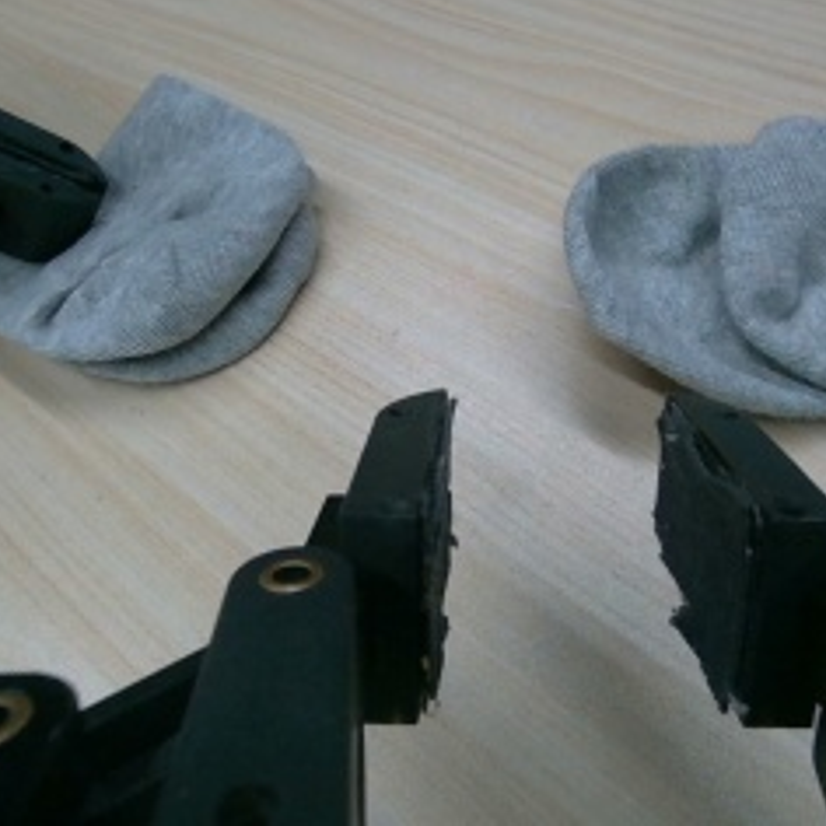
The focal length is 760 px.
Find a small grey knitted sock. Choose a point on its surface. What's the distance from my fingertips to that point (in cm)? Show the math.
Where the fingertips would meet: at (549, 449), depth: about 11.2 cm
Small grey knitted sock: at (141, 309), depth: about 16.2 cm
Ahead = object depth - fingertip depth = 16.2 - 11.2 = 5.0 cm
Right of the fingertips: about -8.3 cm
Down from the fingertips: about -2.7 cm
Straight-line distance = sqrt(ahead^2 + right^2 + down^2) = sqrt(5.0^2 + (-8.3)^2 + (-2.7)^2) = 10.1 cm
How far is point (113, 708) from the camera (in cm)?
6.1
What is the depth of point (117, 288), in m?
0.165
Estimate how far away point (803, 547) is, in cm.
7.0
